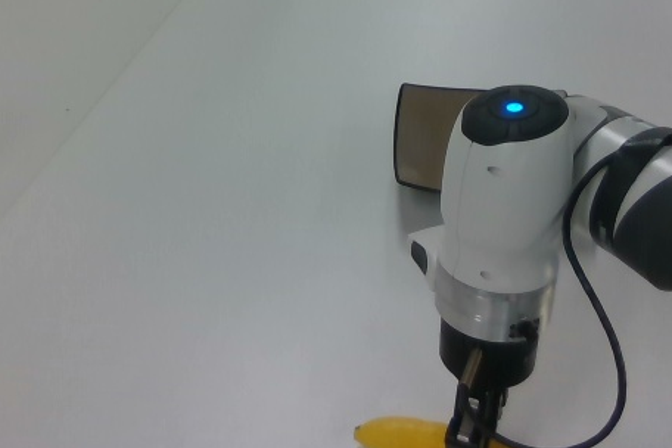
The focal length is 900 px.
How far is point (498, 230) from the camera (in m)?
0.62
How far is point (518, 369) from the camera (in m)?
0.69
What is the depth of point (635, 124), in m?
0.65
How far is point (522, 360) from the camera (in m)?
0.69
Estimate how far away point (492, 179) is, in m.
0.60
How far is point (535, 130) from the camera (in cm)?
59.3
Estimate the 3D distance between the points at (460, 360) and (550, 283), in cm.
9.7
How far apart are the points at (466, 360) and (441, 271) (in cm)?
7.6
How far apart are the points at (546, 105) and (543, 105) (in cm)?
0.2
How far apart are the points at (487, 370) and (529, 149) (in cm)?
19.7
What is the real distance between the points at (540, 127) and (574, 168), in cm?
7.3
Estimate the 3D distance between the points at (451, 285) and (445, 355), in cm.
8.0
